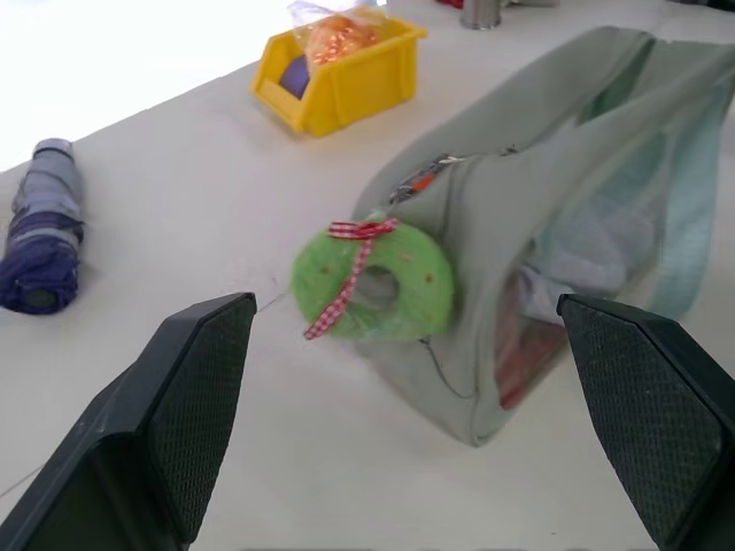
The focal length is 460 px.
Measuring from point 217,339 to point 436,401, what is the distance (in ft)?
0.636

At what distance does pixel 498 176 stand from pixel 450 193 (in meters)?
0.021

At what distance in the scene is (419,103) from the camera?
534mm

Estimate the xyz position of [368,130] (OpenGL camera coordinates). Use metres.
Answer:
(0.001, 0.164, -0.506)

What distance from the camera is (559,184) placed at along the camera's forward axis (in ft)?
0.575

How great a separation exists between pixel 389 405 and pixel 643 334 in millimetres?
222

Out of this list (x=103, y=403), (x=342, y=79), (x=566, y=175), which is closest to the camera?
(x=103, y=403)

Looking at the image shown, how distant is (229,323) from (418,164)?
0.147m

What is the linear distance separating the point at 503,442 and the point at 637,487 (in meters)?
0.195

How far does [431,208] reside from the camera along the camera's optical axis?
0.200 m

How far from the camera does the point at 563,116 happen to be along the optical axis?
9.42 inches

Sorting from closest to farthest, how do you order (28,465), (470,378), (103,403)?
1. (103,403)
2. (470,378)
3. (28,465)

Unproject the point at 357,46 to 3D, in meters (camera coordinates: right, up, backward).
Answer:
(-0.011, 0.249, -0.485)

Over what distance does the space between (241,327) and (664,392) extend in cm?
7.5

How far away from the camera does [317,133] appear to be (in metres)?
0.497

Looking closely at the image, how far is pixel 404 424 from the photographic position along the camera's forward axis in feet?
0.891

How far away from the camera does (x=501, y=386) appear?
240 mm

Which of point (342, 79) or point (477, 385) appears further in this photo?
point (342, 79)

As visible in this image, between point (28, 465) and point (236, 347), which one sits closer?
point (236, 347)

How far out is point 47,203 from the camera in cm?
40.7

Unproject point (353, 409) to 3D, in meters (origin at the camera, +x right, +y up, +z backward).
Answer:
(-0.009, -0.082, -0.281)

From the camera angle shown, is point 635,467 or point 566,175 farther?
point 566,175

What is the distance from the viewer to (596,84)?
0.246m
